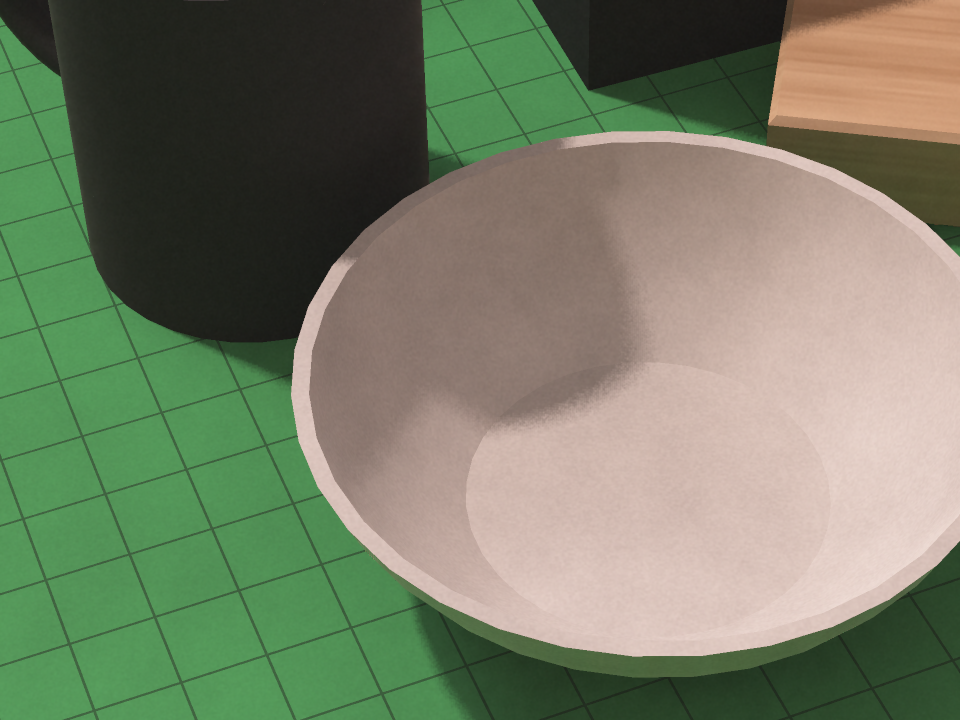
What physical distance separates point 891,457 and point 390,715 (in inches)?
3.88

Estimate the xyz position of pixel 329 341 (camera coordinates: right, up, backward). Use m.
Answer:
(-0.026, 0.003, -0.462)

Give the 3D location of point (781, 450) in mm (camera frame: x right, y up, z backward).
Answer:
(54, -16, -480)

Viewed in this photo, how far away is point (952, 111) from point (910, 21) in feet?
0.091

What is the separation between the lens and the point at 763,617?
45.1cm

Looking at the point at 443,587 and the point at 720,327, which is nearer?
the point at 443,587

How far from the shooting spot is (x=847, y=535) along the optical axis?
0.462 m

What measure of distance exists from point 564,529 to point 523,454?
0.019 m

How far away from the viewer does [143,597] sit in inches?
18.28

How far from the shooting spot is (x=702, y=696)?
1.467ft

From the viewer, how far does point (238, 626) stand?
1.508 ft

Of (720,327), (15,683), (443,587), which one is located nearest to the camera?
(443,587)

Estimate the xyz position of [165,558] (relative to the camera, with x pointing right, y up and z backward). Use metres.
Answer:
(-0.055, -0.035, -0.470)

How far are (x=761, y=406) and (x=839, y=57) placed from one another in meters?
0.079

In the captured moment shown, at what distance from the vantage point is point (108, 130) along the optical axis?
18.88 inches

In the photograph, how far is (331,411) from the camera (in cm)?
45.6

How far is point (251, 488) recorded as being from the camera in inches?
18.95

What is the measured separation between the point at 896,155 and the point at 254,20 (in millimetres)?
133

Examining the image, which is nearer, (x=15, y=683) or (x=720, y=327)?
(x=15, y=683)

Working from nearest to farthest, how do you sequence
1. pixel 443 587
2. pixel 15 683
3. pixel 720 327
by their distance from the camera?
pixel 443 587 < pixel 15 683 < pixel 720 327

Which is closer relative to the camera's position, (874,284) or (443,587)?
(443,587)

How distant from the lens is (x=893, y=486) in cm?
46.3

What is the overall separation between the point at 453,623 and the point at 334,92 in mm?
95
